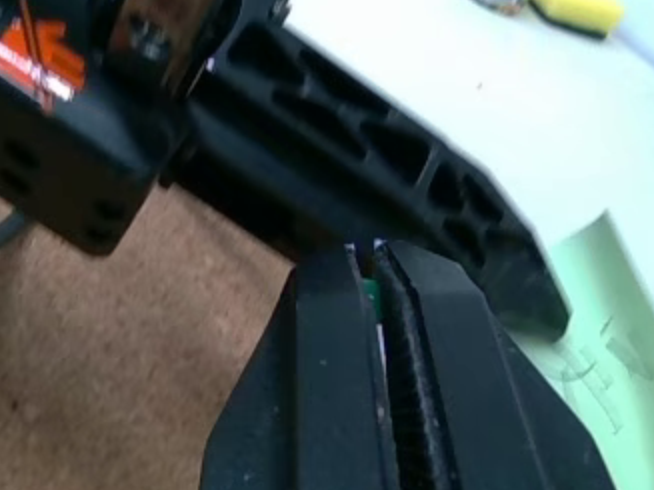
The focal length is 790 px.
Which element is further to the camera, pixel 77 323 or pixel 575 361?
pixel 77 323

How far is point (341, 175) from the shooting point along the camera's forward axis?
0.122 m

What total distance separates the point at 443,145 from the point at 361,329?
0.062 meters

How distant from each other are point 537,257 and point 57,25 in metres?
0.085

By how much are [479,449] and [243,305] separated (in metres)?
0.170

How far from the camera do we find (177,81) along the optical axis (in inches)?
4.40

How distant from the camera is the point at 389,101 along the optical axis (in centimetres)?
12.9

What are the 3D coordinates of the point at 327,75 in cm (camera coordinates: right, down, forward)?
(0.0, -2.7, 12.5)

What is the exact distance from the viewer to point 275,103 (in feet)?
0.394

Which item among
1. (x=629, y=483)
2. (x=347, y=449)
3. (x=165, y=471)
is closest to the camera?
(x=347, y=449)

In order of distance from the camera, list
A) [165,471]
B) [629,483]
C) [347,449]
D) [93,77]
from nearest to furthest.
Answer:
1. [347,449]
2. [93,77]
3. [629,483]
4. [165,471]

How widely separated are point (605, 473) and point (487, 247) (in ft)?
0.226

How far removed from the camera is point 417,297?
7.8 centimetres

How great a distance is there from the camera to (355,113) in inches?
4.90

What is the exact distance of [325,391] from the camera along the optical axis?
6.8 cm

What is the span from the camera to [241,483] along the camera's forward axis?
63 millimetres

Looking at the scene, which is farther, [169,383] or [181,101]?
[169,383]

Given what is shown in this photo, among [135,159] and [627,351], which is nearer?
[135,159]

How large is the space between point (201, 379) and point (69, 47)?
0.115m

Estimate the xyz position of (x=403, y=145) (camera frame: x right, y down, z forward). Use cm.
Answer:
(1.2, -1.6, 13.0)

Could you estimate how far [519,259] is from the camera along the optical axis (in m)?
0.134

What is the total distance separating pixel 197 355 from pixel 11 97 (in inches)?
4.60

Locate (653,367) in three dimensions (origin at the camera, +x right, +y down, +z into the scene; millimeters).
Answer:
(58, 22, 144)
